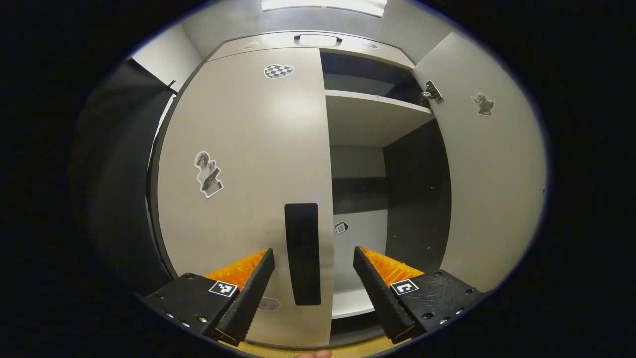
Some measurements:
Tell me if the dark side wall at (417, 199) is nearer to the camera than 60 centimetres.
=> Yes.
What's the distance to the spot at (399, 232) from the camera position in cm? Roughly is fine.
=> 41 centimetres.
